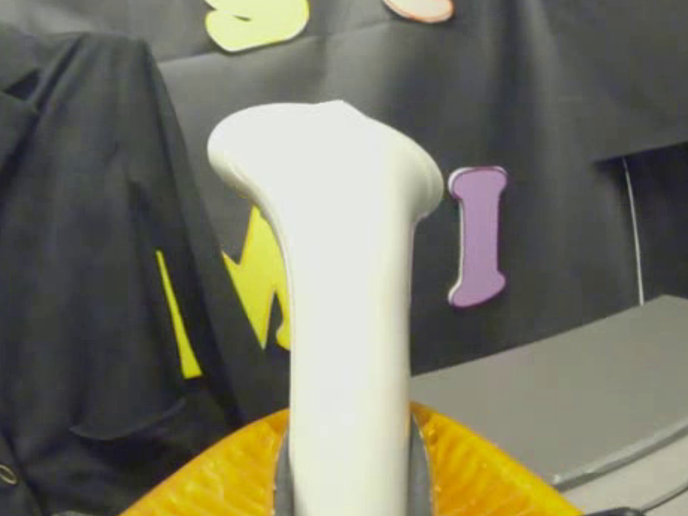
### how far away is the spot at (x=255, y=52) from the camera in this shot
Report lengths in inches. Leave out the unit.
29.9

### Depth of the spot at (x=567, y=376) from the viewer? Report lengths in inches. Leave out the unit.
18.9

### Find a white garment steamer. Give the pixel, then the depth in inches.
(x=339, y=345), 4.9 inches

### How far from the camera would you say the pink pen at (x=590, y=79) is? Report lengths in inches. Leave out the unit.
pink pen not visible

